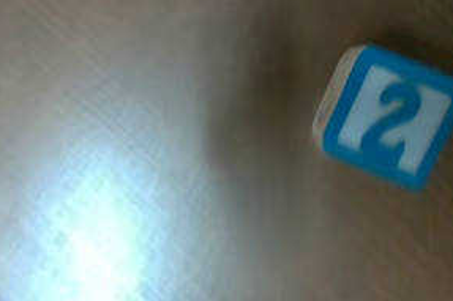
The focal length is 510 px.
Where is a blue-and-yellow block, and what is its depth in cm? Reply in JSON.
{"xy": [392, 104], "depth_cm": 13.0}
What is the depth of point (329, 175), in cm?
16.5
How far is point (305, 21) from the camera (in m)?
0.157
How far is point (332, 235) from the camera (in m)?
0.169
